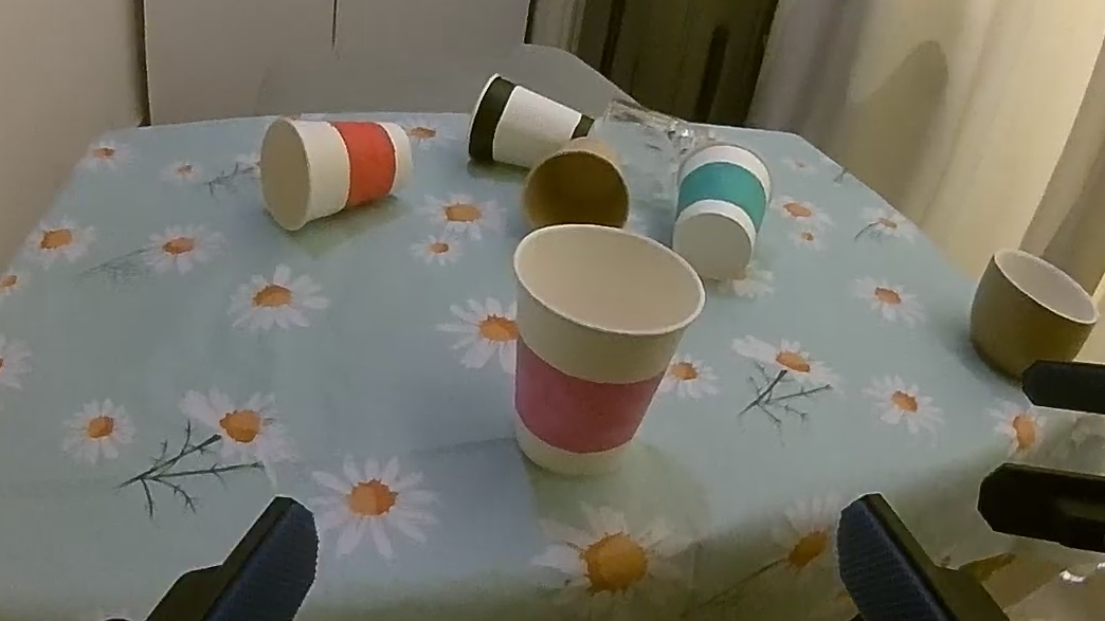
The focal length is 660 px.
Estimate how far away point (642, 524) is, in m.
0.27
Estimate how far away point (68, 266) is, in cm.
33.0
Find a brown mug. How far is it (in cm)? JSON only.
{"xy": [1034, 313], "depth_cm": 37.2}
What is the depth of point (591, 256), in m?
0.28
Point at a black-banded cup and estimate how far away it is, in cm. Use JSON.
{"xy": [521, 123], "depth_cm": 49.6}
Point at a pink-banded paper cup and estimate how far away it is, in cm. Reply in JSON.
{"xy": [595, 350], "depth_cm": 23.1}
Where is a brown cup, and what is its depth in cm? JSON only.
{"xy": [579, 186], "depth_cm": 43.4}
